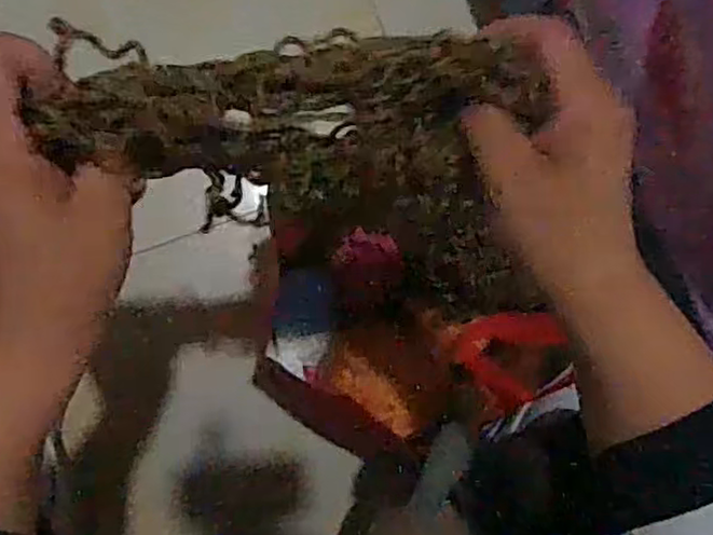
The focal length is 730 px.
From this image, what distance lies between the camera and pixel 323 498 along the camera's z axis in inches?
28.99

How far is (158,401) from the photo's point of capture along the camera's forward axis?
2.352 feet

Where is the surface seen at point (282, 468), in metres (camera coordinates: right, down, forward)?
(-0.075, 0.204, 0.739)

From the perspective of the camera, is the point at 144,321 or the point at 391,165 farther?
the point at 144,321

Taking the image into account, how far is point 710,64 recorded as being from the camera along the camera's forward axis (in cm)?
49.0

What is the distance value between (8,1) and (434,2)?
424 mm

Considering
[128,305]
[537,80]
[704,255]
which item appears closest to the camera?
[537,80]

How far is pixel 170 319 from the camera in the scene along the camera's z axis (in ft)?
2.36

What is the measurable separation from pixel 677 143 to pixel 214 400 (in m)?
0.49

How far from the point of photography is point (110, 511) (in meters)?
0.68

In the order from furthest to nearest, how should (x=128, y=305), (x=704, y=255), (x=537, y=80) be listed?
1. (x=128, y=305)
2. (x=704, y=255)
3. (x=537, y=80)

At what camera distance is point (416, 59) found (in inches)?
10.77

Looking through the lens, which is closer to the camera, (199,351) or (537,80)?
(537,80)

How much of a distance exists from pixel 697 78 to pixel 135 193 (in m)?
0.41

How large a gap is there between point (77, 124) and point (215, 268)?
0.49m

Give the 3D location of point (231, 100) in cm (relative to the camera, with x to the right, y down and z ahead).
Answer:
(-4.6, -6.2, 27.2)

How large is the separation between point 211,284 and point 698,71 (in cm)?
47.6

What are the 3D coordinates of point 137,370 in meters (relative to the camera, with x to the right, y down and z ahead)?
(-0.212, 0.100, 0.712)

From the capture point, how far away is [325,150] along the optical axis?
292mm

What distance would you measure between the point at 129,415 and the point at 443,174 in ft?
1.69

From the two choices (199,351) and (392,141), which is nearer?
(392,141)

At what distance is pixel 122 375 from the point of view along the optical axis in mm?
705

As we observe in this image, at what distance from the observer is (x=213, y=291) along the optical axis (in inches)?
28.90
